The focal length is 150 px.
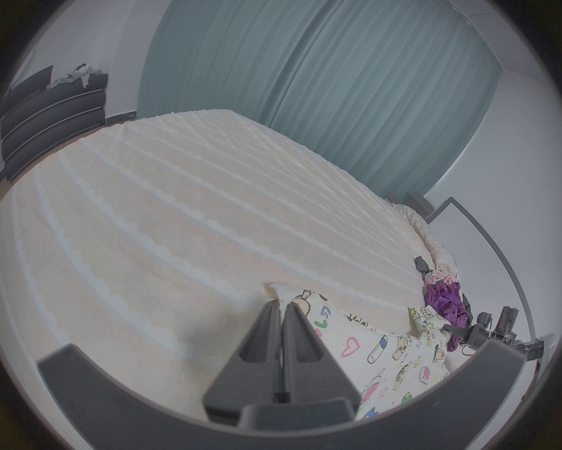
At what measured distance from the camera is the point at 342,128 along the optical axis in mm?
1047

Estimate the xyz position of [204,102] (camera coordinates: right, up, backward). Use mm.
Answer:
(-657, 1065, -1011)

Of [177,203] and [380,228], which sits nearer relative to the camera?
[177,203]

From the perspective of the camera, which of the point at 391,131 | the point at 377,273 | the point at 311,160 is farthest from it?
the point at 391,131

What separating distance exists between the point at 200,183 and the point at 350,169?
1.309m

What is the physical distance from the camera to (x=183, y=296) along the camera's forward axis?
134 millimetres

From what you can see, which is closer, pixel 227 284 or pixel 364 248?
pixel 227 284

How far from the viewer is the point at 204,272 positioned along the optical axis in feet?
0.536

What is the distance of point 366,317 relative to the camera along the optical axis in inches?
8.58

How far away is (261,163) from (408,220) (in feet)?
3.970

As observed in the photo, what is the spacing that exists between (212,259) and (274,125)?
1.268 meters

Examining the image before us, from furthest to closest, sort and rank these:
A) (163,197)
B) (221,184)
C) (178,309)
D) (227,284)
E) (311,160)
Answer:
(311,160), (221,184), (163,197), (227,284), (178,309)

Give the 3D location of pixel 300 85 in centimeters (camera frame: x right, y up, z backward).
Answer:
(15.5, 105.2, -89.7)

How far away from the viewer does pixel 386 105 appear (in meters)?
0.845

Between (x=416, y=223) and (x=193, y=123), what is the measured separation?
1.455 meters

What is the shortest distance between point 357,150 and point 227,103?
1163mm

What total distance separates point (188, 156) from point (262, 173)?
19.4cm

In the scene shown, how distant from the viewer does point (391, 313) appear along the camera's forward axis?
0.823 feet

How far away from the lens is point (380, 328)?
0.211 meters

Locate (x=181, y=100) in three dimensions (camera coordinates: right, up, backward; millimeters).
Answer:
(-903, 1136, -989)

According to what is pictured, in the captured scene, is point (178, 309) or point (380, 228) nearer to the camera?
point (178, 309)

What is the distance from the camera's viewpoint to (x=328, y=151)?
117.7cm

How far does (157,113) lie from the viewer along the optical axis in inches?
41.74
